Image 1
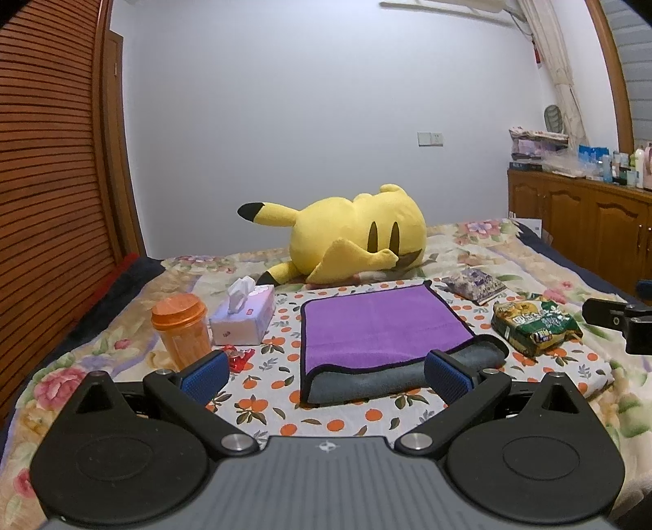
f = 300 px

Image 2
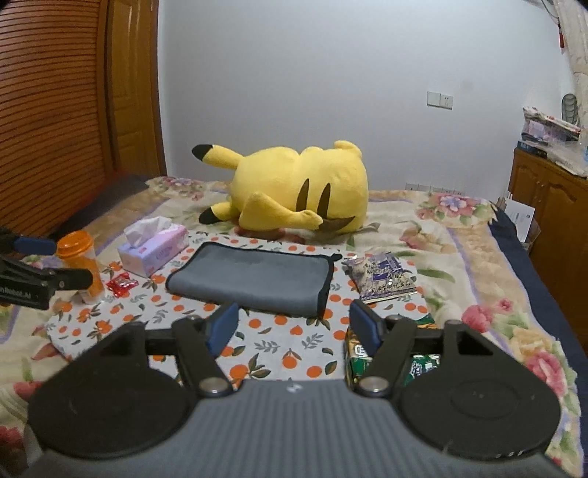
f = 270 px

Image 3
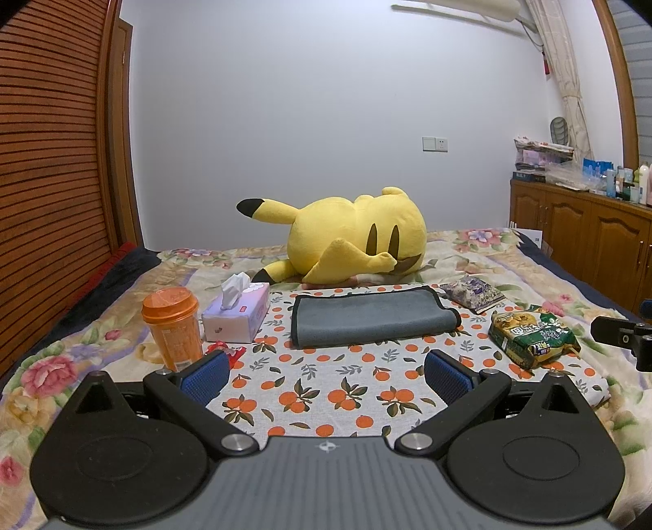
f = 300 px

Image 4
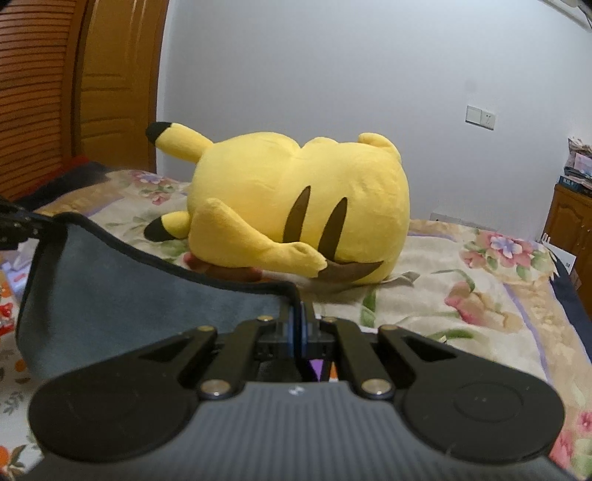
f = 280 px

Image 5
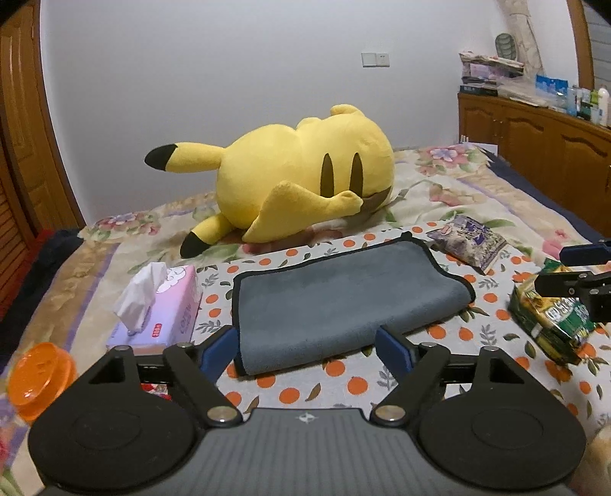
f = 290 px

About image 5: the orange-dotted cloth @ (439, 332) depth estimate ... 31.0 cm
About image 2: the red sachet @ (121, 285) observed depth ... 48.0 cm
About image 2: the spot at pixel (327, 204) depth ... 68.3 cm
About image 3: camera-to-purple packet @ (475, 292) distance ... 60.8 cm
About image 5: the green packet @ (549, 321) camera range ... 23.9 cm
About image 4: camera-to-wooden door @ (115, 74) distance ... 113.1 cm
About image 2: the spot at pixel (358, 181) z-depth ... 66.8 cm
